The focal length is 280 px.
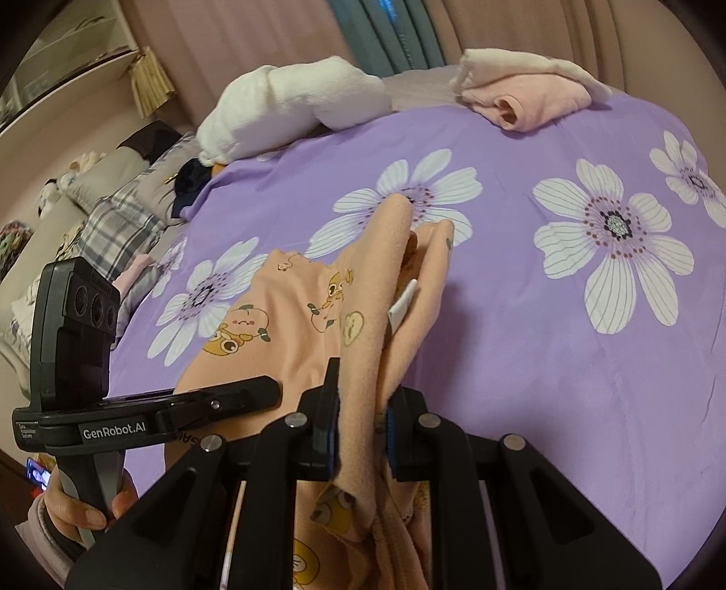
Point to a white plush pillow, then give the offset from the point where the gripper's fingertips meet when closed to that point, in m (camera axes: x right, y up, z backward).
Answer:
(291,105), offset (-0.140, 0.401, -0.296)

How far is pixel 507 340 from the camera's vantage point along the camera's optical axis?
7.68 inches

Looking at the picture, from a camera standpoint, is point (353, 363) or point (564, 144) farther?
point (564, 144)

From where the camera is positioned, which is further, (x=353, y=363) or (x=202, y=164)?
(x=202, y=164)

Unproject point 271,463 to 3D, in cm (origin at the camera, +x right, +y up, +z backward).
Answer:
(-2.4, -4.3, -6.0)

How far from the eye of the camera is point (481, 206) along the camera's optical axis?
0.998ft

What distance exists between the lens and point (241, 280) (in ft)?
1.275

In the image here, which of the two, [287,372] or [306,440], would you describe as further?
[287,372]

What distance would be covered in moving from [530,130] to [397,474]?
18.77 inches

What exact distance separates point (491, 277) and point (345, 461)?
0.215 m

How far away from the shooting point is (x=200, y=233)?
20.77 inches

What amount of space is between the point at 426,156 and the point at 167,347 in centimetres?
50.6

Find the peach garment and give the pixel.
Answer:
[318, 318]

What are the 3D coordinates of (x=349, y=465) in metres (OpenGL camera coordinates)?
(-0.005, -0.052, -0.075)

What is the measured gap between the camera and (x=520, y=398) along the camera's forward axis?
16.3 cm

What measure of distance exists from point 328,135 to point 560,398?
56.2 cm

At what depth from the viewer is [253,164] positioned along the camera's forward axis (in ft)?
1.791

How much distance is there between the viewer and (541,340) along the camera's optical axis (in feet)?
0.595

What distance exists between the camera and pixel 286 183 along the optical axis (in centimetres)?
52.5
